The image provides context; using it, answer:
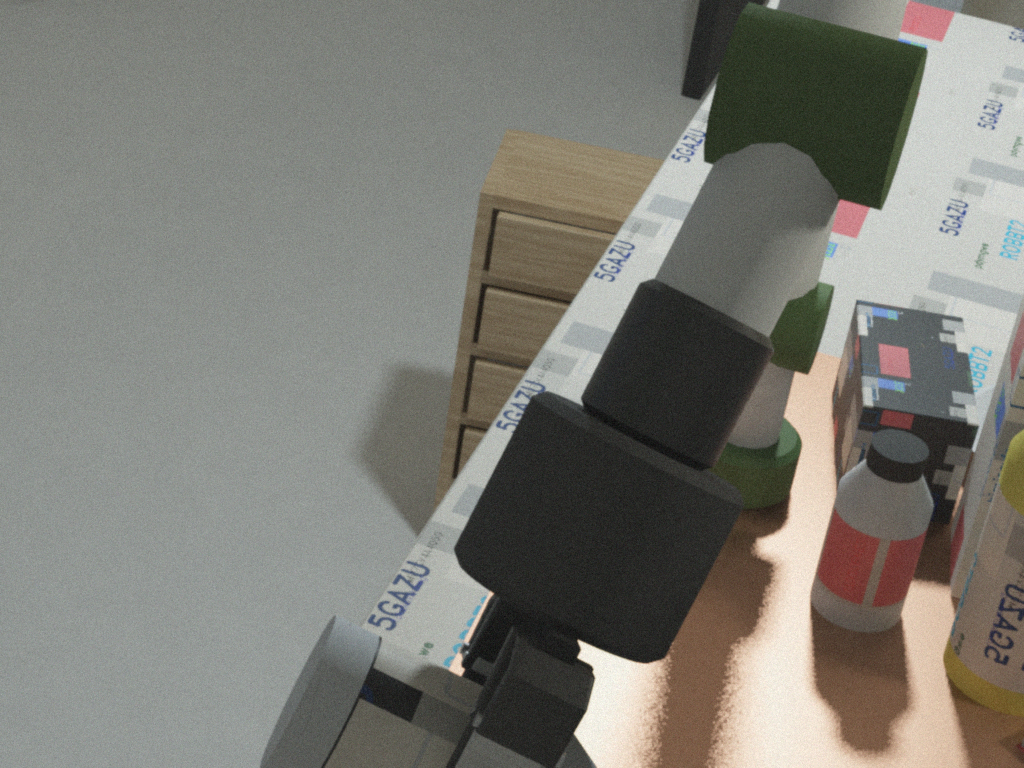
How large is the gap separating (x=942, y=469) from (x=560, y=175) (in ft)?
3.90

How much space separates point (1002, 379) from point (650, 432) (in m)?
0.56

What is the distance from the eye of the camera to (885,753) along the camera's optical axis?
1.06 metres

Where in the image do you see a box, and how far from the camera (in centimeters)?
(907,393), 121.7 centimeters

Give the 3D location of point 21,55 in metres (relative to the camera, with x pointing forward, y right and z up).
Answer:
(3.525, -0.803, 0.538)

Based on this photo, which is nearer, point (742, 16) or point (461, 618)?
point (742, 16)

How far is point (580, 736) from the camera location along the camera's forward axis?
1.04 m

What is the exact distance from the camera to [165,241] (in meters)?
3.08

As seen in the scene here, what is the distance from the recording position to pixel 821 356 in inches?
54.25

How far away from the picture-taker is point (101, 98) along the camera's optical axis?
3434mm

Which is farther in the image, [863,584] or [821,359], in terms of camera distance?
[821,359]

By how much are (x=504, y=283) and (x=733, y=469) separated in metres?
1.17

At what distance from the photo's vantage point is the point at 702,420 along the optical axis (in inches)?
25.63

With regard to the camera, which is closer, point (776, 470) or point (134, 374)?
point (776, 470)

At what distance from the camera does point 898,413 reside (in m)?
1.20

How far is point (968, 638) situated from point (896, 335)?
234mm

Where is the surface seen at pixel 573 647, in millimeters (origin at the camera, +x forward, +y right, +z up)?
(632, 18, -77)

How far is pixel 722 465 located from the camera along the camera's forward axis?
1.20 m
